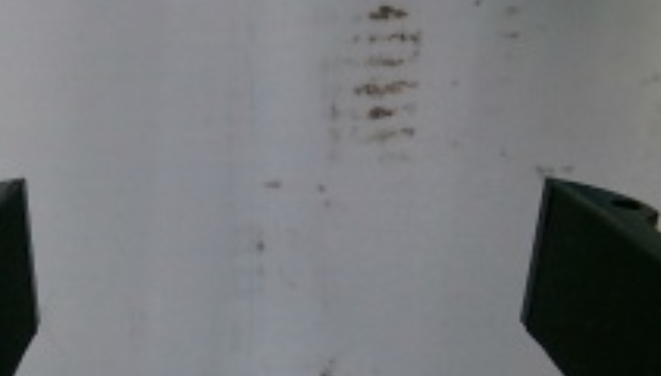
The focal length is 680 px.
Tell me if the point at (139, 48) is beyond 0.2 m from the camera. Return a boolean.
True
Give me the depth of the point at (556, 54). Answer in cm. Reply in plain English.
The camera sees the point at (556, 54) at a depth of 32.4 cm.
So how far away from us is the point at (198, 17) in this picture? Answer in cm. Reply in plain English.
The point at (198, 17) appears at a camera distance of 32.1 cm.
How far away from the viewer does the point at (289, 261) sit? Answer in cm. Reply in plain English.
Measured from the camera, the point at (289, 261) is 33.9 cm away.
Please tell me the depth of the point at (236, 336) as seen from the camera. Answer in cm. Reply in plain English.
The point at (236, 336) lies at roughly 34.5 cm from the camera.
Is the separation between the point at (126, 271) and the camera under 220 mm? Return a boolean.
False
